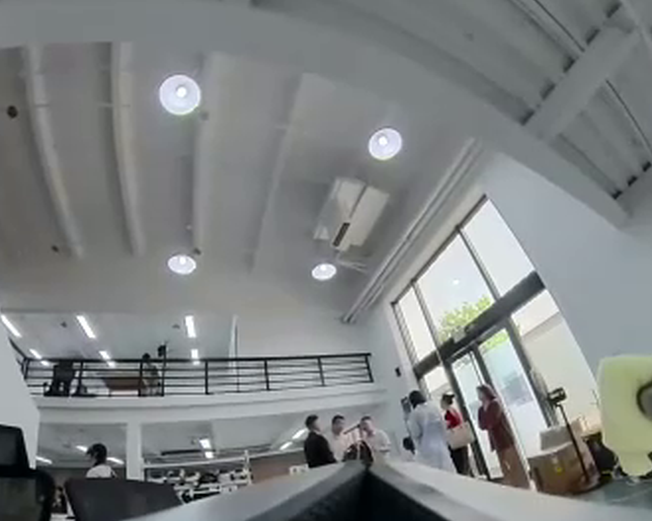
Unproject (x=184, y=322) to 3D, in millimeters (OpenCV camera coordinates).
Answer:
(-3044, 1244, 6079)

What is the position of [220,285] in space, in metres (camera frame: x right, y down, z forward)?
(-2.379, 0.509, 6.625)

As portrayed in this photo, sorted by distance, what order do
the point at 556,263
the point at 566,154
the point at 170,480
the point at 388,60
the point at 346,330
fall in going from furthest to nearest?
the point at 346,330
the point at 170,480
the point at 556,263
the point at 566,154
the point at 388,60

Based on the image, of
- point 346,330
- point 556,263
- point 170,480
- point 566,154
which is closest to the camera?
point 566,154

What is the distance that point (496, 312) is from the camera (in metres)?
4.194

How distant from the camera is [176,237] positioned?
619.5cm

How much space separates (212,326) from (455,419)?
521.6cm

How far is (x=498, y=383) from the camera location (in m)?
3.955

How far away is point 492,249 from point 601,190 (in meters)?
2.570

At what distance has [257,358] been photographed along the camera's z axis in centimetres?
601.1

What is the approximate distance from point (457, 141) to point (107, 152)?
5.829 m

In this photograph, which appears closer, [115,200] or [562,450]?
[562,450]

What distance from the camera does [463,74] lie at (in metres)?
1.534

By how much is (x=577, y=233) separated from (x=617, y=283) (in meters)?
0.786

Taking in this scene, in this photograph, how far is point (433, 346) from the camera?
5516mm

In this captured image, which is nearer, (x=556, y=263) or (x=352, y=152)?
(x=556, y=263)

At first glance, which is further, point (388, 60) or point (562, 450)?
point (562, 450)

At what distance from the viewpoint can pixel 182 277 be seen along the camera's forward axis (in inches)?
249.22

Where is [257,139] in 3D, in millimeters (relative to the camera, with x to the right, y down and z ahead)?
(-1149, -2049, 4998)

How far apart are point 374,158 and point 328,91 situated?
1.480 meters

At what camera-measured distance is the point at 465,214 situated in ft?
16.874

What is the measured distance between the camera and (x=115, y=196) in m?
5.177

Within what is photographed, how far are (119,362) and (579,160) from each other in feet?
24.681
